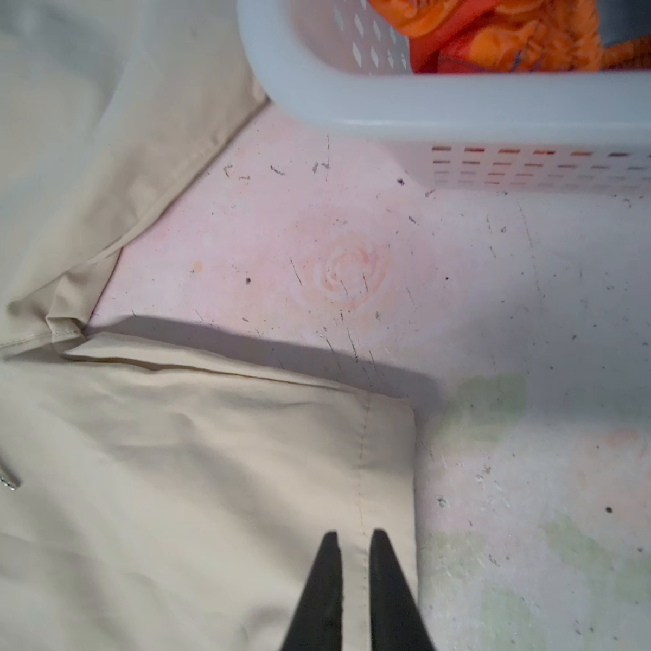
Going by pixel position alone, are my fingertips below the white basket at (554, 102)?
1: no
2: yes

2: yes

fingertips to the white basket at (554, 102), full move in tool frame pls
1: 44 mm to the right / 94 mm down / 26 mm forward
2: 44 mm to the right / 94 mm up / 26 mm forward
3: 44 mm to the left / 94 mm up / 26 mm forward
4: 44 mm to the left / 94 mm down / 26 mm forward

2: 44 mm to the right / 94 mm up / 26 mm forward

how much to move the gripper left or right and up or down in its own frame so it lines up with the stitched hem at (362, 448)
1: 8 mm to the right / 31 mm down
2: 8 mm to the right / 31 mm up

1: 8 mm to the right / 31 mm down

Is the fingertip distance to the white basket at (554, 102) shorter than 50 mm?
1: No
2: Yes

1: No

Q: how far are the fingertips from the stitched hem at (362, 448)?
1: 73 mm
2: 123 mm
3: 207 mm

1: 73 mm

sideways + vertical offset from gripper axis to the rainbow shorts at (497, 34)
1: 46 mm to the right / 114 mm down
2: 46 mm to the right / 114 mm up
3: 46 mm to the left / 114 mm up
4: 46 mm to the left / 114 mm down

2: 46 mm to the right / 114 mm up

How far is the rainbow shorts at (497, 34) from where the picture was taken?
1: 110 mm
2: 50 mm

1: 110 mm

